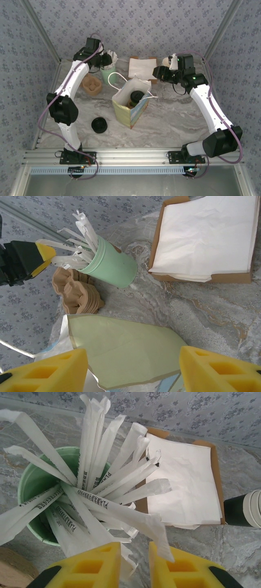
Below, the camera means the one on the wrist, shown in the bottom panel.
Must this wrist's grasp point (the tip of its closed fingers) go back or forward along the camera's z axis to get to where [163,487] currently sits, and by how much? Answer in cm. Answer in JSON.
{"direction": "forward", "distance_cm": 5.2}

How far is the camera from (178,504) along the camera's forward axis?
35.4 cm

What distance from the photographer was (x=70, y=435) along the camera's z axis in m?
0.338

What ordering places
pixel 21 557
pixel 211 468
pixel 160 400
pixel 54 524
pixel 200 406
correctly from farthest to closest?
pixel 211 468
pixel 200 406
pixel 160 400
pixel 21 557
pixel 54 524

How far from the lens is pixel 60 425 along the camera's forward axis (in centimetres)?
33.5

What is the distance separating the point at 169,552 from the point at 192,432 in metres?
0.504

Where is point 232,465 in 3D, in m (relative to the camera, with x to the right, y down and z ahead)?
(0.330, -0.083, 0.525)

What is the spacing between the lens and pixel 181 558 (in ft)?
0.228

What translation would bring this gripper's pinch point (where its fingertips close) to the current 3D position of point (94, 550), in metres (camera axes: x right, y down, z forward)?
(-0.020, -0.006, -0.016)

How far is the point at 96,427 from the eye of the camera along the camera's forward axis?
0.150 m

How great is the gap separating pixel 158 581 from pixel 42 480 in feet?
0.618

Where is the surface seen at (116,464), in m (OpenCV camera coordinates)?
(-0.018, -0.028, 0.176)

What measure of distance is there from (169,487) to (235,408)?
400 millimetres

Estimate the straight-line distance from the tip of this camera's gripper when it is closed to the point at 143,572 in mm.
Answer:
278

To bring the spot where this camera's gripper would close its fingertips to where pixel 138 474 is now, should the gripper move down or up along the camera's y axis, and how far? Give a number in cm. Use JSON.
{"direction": "up", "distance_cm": 5.0}

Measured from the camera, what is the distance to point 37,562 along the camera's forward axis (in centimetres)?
26.8

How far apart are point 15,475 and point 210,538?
0.465 metres

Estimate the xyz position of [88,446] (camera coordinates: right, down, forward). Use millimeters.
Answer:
(-46, -46, 166)

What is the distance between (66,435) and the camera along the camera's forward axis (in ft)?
1.101

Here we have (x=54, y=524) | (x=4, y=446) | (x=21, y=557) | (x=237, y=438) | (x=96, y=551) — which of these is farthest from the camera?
(x=237, y=438)

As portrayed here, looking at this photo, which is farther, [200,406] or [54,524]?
[200,406]

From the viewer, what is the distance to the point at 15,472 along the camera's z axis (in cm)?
28.5

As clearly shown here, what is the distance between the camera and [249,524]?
35.6cm

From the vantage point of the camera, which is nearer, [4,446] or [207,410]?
[4,446]

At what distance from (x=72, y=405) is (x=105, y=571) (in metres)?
0.386

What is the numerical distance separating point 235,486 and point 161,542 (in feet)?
1.775

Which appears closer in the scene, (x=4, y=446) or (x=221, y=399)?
(x=4, y=446)
